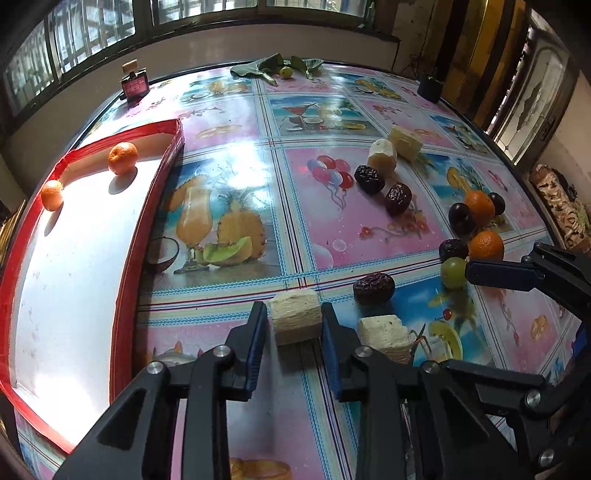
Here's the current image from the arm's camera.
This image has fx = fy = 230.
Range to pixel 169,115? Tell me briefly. I'd say 9.9in.
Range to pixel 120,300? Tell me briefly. I'd say 3.7in.
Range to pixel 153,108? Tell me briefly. I'd say 10.7in.
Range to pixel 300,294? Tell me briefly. I'd say 4.4in.
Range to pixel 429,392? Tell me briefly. I'd say 2.0in.
